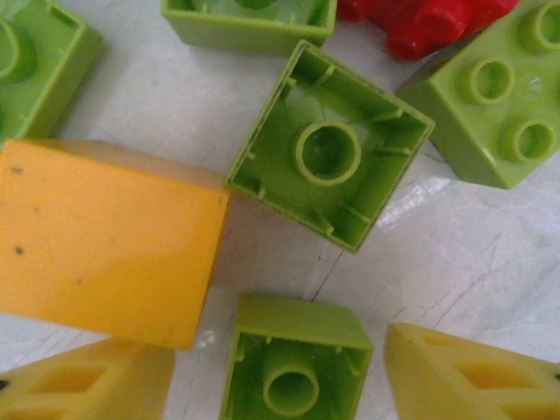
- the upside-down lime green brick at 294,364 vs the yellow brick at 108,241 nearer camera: yellow brick
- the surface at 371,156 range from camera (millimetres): 87
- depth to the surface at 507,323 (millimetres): 105
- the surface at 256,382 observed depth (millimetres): 89
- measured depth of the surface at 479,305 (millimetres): 103
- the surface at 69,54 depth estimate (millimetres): 70
